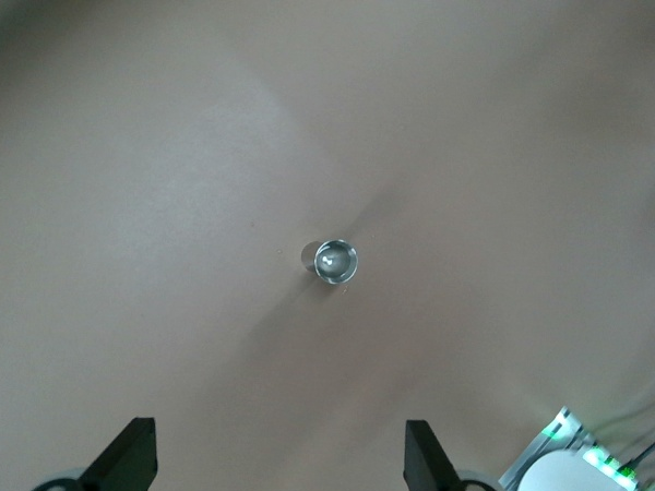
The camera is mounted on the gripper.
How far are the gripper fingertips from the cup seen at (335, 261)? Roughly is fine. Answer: 38 centimetres
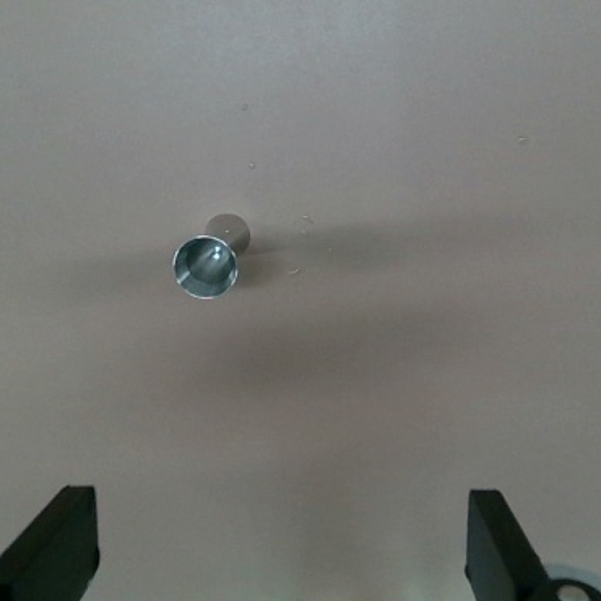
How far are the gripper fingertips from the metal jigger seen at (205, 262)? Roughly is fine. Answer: 34 centimetres
